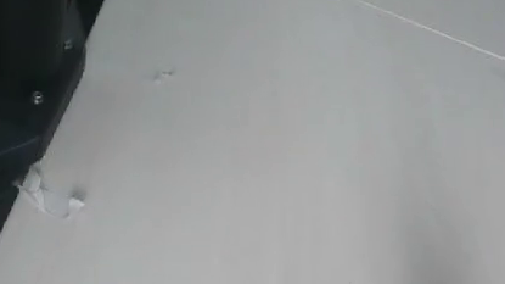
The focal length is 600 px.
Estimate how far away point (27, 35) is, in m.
0.403
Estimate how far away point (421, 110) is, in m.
0.711
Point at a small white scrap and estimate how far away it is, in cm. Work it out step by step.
Pixel: (57, 205)
Opposite edges: (24, 178), (73, 214)
Size in the image = √((73 − 24)² + (214 − 178)²) = 61 px
True size ≈ 4.2 cm
Distance = focal length × true size ÷ size in the image = 600 × 4.2 ÷ 61 = 41.3 cm
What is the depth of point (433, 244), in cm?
56.7
